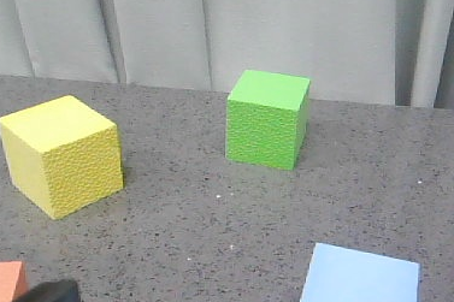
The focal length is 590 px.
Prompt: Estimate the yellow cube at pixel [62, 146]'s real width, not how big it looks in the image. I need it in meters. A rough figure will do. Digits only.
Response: 0.09

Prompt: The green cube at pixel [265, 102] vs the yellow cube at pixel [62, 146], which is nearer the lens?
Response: yellow cube

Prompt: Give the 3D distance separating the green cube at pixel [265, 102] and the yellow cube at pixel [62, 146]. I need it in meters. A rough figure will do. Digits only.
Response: 0.16

